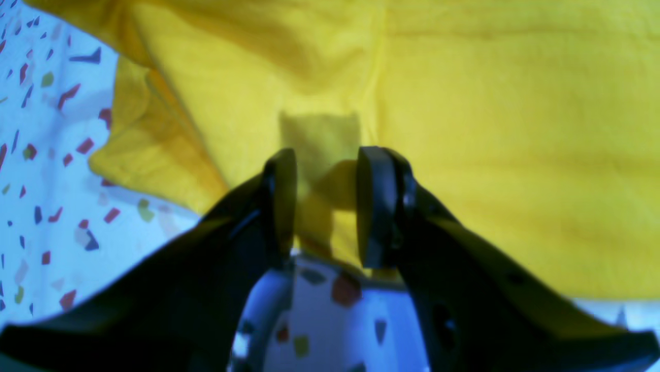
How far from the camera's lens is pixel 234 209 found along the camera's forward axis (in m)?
0.08

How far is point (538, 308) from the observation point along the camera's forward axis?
5.1 centimetres

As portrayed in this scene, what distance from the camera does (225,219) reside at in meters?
0.08

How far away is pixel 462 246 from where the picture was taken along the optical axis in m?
0.07

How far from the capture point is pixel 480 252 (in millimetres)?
66

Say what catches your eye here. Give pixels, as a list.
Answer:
- cloth (52, 207)

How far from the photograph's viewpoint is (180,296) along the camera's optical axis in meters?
0.06

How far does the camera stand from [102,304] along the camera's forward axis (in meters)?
0.05

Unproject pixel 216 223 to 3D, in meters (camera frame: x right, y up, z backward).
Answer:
(-0.033, -0.010, -0.077)

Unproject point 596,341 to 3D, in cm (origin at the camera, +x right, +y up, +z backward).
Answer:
(4.0, -2.3, -4.2)

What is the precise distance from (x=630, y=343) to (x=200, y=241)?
83mm

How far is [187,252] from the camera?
6.5 centimetres

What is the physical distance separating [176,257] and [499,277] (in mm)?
71
